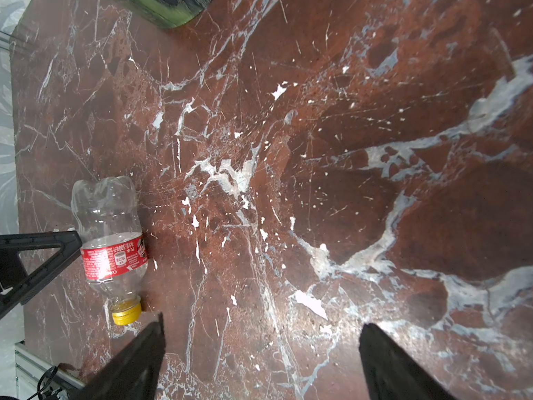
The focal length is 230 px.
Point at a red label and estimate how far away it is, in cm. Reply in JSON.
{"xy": [107, 262], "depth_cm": 24.2}
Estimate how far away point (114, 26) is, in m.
0.321
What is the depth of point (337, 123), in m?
0.167
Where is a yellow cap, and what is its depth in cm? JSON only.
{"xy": [126, 317], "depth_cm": 26.9}
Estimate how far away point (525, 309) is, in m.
0.119
